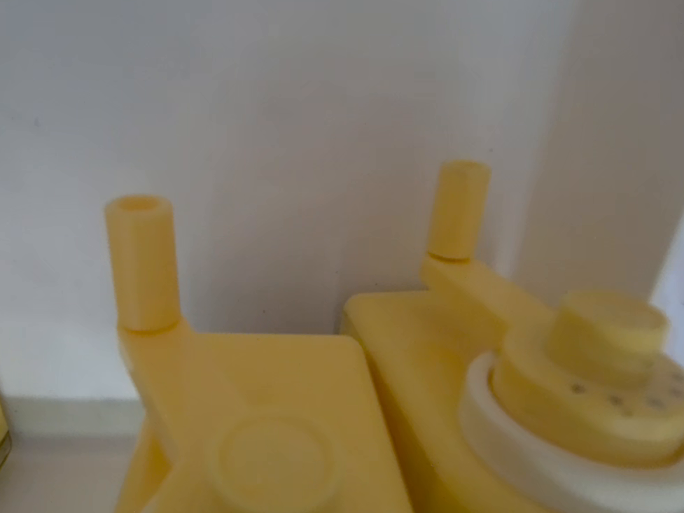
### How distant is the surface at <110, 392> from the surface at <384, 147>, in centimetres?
10.9

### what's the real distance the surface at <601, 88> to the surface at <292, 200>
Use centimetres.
8.0

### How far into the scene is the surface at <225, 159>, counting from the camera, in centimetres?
12.2

